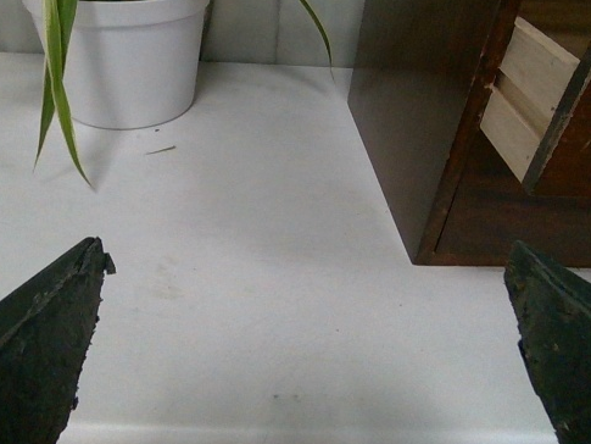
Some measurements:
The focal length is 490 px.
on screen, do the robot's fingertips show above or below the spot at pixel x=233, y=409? above
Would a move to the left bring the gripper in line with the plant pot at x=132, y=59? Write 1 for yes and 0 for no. 1
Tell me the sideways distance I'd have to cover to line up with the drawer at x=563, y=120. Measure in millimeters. 120 to the right
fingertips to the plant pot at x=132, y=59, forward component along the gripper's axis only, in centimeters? 34.1
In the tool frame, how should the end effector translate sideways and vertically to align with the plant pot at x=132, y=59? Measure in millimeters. 119 to the left, 66 down
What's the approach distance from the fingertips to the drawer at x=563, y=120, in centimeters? 10.7
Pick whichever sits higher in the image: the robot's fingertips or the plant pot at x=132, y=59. the plant pot at x=132, y=59
